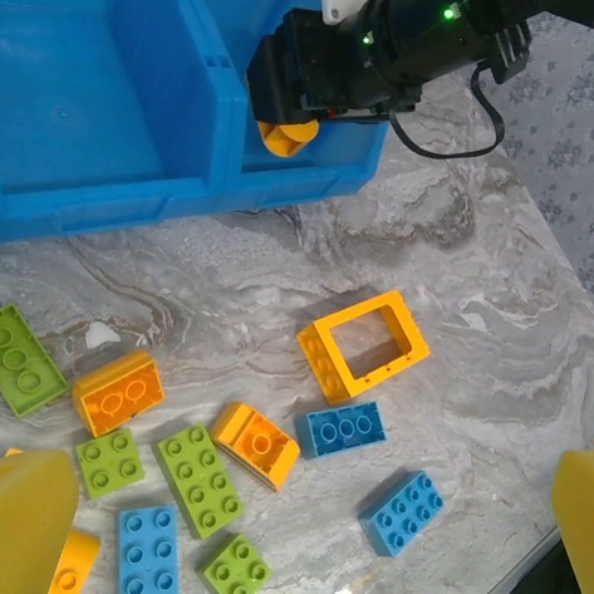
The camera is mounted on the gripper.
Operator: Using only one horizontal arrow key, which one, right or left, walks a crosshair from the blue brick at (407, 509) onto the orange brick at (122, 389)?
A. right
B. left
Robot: B.
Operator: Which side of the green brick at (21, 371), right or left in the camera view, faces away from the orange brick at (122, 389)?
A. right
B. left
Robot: B.
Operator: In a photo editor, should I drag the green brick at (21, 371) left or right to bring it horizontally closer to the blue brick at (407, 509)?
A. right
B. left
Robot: A.
